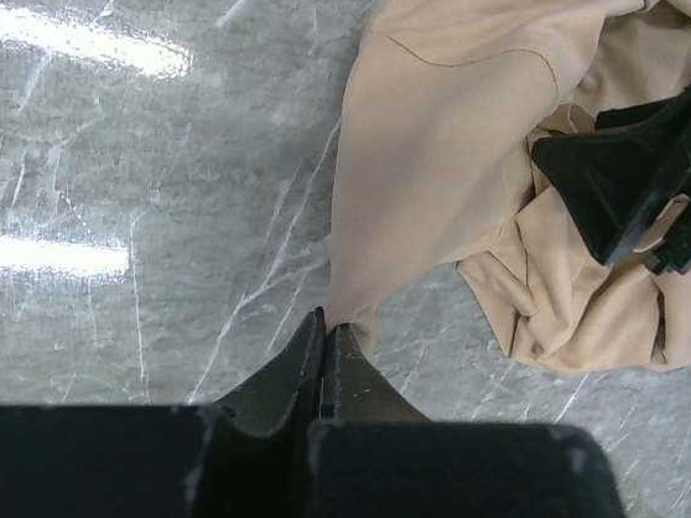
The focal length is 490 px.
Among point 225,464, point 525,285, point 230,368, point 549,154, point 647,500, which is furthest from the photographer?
point 647,500

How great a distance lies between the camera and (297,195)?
279mm

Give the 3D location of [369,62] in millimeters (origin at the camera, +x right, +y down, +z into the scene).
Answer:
(12, -99, 245)

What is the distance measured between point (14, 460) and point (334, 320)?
0.352ft

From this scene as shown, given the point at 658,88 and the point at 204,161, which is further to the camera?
the point at 658,88

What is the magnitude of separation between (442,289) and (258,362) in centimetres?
13.0

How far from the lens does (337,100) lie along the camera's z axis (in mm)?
271

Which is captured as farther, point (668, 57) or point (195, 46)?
point (668, 57)

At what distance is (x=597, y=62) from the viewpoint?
309 millimetres

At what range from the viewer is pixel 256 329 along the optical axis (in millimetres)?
294

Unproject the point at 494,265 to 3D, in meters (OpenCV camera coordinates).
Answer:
(0.097, 0.004, 0.313)

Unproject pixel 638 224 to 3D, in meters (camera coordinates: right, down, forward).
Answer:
(0.127, -0.015, 0.208)

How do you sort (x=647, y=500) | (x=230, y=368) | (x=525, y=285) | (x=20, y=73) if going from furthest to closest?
(x=647, y=500) > (x=525, y=285) > (x=230, y=368) > (x=20, y=73)

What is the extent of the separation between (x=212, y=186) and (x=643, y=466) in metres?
0.474

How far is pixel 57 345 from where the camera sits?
0.261 meters

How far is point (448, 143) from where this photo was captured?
230 mm

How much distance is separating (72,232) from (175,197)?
0.177 feet

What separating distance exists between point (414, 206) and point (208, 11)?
5.53 inches

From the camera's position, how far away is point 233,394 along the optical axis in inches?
3.35

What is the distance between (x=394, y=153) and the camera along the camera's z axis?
231mm

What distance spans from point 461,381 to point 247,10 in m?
0.277

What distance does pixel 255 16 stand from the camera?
0.807ft
